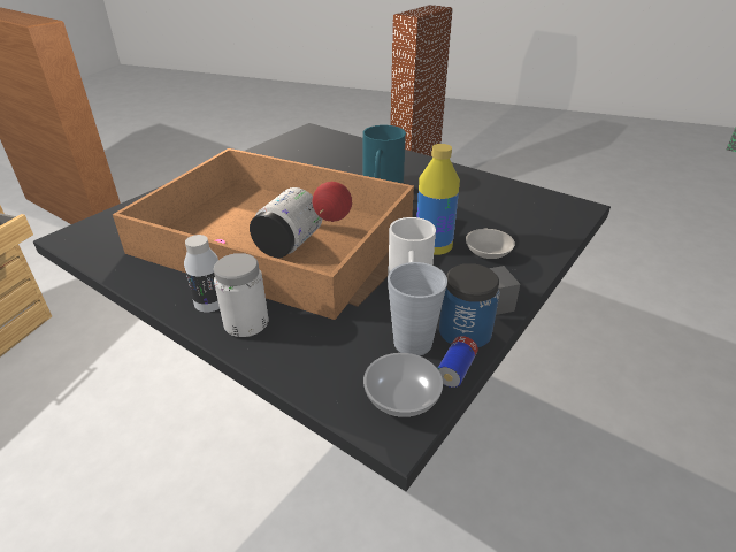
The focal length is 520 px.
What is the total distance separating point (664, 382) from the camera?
5.104 feet

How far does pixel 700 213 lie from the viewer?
7.803ft

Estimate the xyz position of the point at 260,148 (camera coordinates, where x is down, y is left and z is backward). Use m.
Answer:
(-0.302, 0.255, -1.245)

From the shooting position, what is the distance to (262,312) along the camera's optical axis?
0.707 m

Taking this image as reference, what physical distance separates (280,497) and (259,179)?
754 millimetres

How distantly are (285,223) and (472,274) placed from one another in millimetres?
310

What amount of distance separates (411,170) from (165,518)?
38.47 inches

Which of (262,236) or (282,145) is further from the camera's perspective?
(282,145)

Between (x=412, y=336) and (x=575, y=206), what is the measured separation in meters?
0.538

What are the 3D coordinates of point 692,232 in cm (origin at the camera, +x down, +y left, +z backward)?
(-18.4, -138.9, -224.1)

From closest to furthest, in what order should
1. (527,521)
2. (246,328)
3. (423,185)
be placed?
1. (246,328)
2. (423,185)
3. (527,521)

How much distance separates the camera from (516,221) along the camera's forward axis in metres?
0.969

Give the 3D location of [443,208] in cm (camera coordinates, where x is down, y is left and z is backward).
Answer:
(-10.6, -11.8, -82.4)

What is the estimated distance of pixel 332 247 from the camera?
35.09 inches

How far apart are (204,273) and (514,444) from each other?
1.005 m

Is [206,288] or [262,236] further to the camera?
[262,236]

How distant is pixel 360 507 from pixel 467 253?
2.330 feet

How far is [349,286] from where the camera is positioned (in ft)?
2.500

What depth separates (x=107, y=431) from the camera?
141.4 cm

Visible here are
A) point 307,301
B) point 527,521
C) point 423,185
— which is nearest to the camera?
point 307,301

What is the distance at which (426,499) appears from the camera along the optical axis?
4.118ft

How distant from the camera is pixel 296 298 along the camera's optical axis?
2.479ft

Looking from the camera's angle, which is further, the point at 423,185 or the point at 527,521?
the point at 527,521
